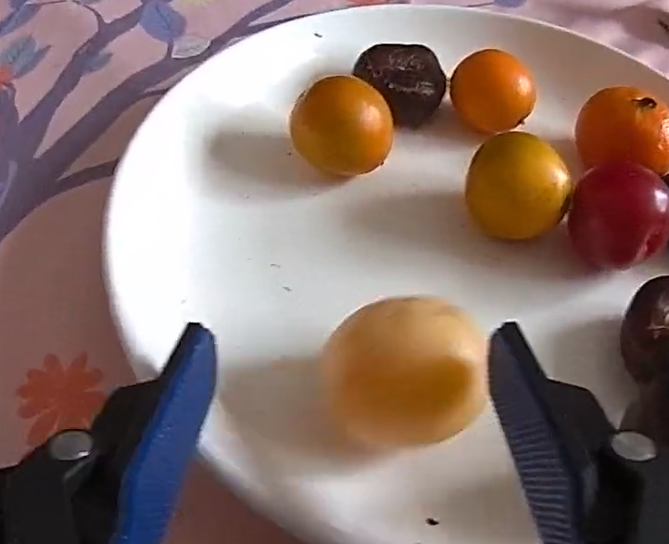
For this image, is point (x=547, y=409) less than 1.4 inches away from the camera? no
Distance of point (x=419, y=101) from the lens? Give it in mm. 225 millimetres
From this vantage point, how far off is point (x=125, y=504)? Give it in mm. 71 millimetres
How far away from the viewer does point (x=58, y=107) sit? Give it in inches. 10 inches
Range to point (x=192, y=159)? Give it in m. 0.20 metres
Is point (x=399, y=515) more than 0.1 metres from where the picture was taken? yes
